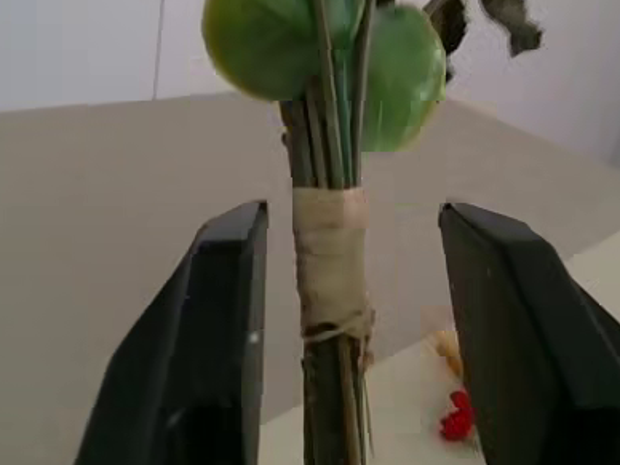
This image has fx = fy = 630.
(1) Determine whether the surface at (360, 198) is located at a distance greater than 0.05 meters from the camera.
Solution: yes
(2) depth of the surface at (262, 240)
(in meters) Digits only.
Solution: 0.107
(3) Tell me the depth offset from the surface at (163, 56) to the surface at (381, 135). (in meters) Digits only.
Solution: -0.531
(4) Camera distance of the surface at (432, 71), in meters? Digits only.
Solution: 0.104
